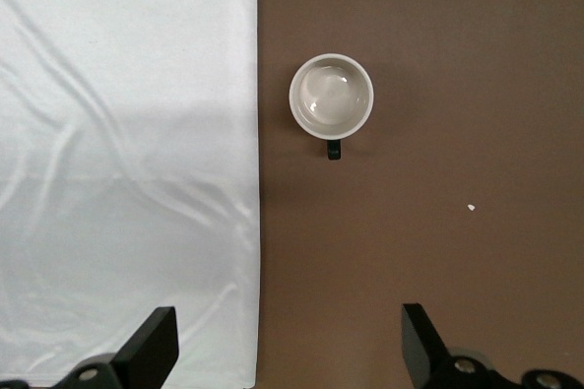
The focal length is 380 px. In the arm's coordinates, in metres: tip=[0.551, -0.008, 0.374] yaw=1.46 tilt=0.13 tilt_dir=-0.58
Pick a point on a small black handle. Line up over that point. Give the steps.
Small black handle: at (334, 146)
Where the gripper would land: (321, 151)
Gap right in the picture ≈ 0.018 m
Gap up in the picture ≈ 0.017 m
Picture right, in the arm's axes = (cos(yaw), sin(yaw)) = (cos(1.46), sin(1.46)) = (0.111, 0.994)
Picture up, in the arm's axes = (-sin(yaw), cos(yaw)) = (-0.994, 0.111)
Move = gap right × picture right + gap up × picture up = 0.018 × (0.111, 0.994) + 0.017 × (-0.994, 0.111) = (-0.015, 0.020) m
New position = tip + move = (0.551, -0.008) + (-0.015, 0.020) = (0.536, 0.012) m
Length of the move = √((-0.015)² + 0.020²) = 0.025 m
Lined up to begin with (within 0.02 m)? 0.025 ≥ 0.02, so no
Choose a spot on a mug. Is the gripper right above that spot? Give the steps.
Mug: at (331, 92)
Where the gripper would land: (321, 151)
Gap right in the picture ≈ 0.014 m
Gap up in the picture ≈ 0.081 m
Picture right, in the arm's axes = (cos(yaw), sin(yaw)) = (cos(1.46), sin(1.46)) = (0.111, 0.994)
Picture up, in the arm's axes = (-sin(yaw), cos(yaw)) = (-0.994, 0.111)
Move = gap right × picture right + gap up × picture up = 0.014 × (0.111, 0.994) + 0.081 × (-0.994, 0.111) = (-0.079, 0.023) m
New position = tip + move = (0.551, -0.008) + (-0.079, 0.023) = (0.472, 0.015) m
Length of the move = √((-0.079)² + 0.023²) = 0.082 m
Lined up (within 0.02 m)? 0.082 ≥ 0.02, so no
